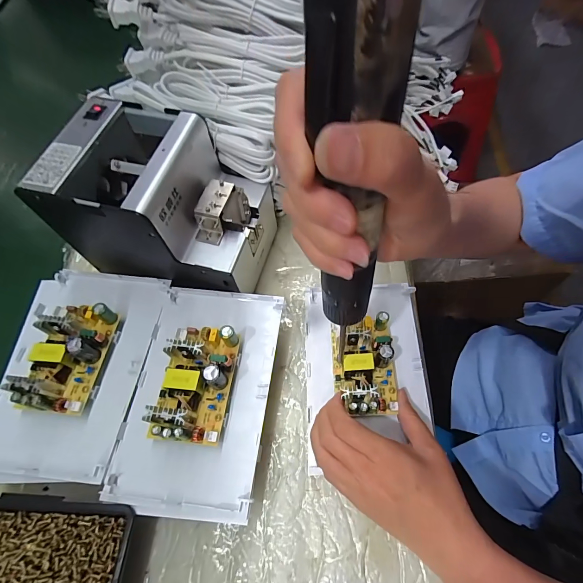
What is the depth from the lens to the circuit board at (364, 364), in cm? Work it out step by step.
Edges: (367, 314), (375, 416)
Physical size parallel to the image plane ~ 10.0 cm
Apparent size = sqrt((375 - 367)**2 + (416 - 314)**2) = 102 px
Focal length ~ 330 px
Distance from the camera = focal length * physical size / apparent size = 330 * 10.0 / 102 = 32.4 cm
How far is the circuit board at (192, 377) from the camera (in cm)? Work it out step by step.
Edges: (206, 326), (181, 441)
Physical size parallel to the image plane ~ 10.1 cm
Apparent size = sqrt((206 - 181)**2 + (441 - 326)**2) = 118 px
Distance from the camera = focal length * physical size / apparent size = 330 * 10.1 / 118 = 28.2 cm
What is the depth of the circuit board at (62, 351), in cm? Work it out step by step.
Edges: (98, 302), (49, 411)
Physical size parallel to the image plane ~ 10.7 cm
Apparent size = sqrt((98 - 49)**2 + (411 - 302)**2) = 120 px
Distance from the camera = focal length * physical size / apparent size = 330 * 10.7 / 120 = 29.4 cm
